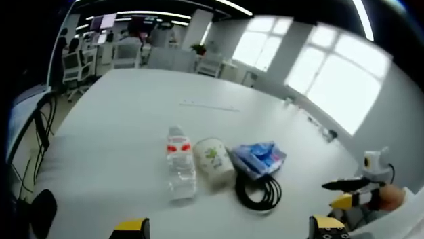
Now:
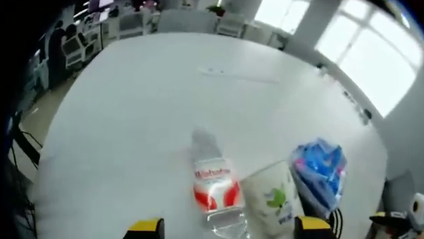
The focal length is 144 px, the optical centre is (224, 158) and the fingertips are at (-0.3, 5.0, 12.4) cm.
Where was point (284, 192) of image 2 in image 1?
[216, 151]
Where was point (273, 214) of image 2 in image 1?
[210, 163]
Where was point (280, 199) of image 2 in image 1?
[213, 153]
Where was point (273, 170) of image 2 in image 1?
[210, 140]
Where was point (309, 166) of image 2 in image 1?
[245, 152]
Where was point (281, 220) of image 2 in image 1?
[215, 166]
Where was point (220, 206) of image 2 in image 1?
[178, 151]
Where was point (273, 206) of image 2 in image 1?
[209, 158]
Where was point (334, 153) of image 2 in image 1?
[270, 146]
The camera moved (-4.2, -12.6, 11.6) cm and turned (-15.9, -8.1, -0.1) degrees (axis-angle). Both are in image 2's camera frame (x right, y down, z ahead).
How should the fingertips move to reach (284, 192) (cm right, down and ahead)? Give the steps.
Match in image 1: (216, 151)
Lens distortion: small
With the camera's turn undone = (216, 151) rotated by (15.9, 8.1, 0.1) degrees = (237, 109)
Disparity in y = 109 - 192 = -83 px
Pixels from centre = 109 - 158 = -49 px
Depth = (focal length * move down - pixels from centre * move ahead) / disparity = (144 * (-12.6) - (-49) * 11.6) / (-83) = (-1814.4 - (-568.4)) / (-83) = -1246 / (-83) = 15.0 cm
Right of the camera ~ 6.6 cm
Down from the camera ~ 3.8 cm
Offset = (right, down, depth) - fingertips = (6.6, 3.8, 15.0) - (-0.3, 5.0, 12.4) = (6.9, -1.2, 2.6) cm
Between the fingers? no
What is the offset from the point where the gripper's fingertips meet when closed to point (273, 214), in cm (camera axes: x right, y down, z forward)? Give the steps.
Match in image 1: (210, 163)
Lens distortion: small
With the camera's turn undone = (210, 163) rotated by (15.9, 8.1, 0.1) degrees = (230, 122)
Disparity in y = 122 - 214 = -92 px
Pixels from centre = 122 - 158 = -36 px
Depth = (focal length * move down - pixels from centre * move ahead) / disparity = (144 * (-12.6) - (-36) * 11.6) / (-92) = (-1814.4 - (-417.6)) / (-92) = -1396.8 / (-92) = 15.2 cm
Right of the camera ~ 5.7 cm
Down from the camera ~ 6.5 cm
Offset = (right, down, depth) - fingertips = (5.7, 6.5, 15.2) - (-0.3, 5.0, 12.4) = (6.0, 1.5, 2.8) cm
Between the fingers? no
